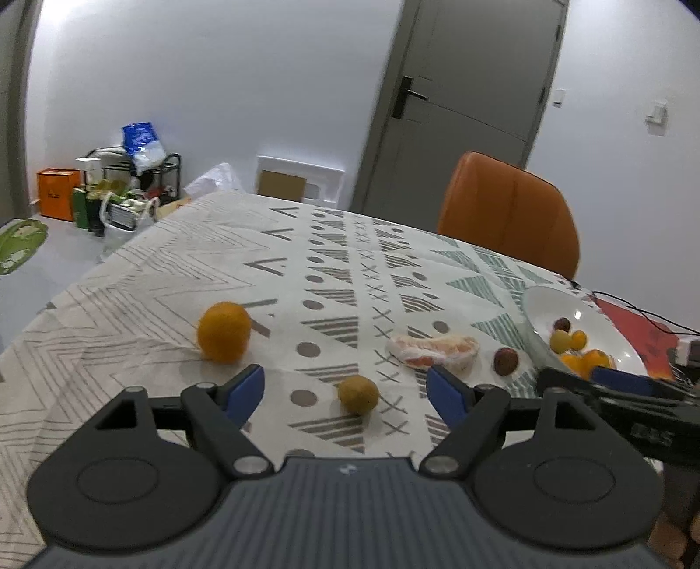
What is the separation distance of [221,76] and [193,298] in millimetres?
1663

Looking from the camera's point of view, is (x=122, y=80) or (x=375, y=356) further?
(x=122, y=80)

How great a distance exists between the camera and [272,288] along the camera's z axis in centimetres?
29.5

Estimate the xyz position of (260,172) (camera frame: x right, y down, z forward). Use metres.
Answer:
(-0.454, -0.629, 1.584)

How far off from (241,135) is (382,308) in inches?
63.03

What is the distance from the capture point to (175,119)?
1.45 m

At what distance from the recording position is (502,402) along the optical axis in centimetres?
8.6

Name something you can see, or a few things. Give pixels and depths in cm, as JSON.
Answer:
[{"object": "patterned tablecloth", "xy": [184, 280], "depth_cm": 27.5}]

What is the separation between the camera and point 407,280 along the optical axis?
365 mm

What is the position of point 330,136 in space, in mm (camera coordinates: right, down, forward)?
(-83, -795, 1532)

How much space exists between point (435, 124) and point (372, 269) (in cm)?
144.2

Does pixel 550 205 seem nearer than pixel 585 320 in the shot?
No

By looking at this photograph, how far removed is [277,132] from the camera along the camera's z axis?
1520 millimetres

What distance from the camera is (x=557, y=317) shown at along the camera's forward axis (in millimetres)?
367

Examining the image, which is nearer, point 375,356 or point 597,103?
point 375,356

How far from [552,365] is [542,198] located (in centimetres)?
69.7

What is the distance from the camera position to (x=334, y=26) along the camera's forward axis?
121.3 cm

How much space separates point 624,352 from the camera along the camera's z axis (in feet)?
1.01
